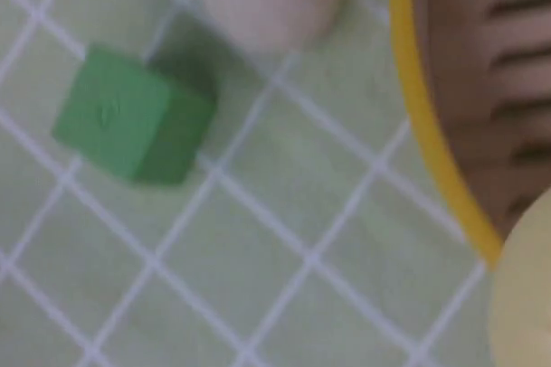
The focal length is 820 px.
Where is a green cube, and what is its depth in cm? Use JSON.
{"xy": [136, 116], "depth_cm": 28.5}
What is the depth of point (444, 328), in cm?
28.3
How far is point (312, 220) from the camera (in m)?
0.300
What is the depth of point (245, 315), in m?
0.305
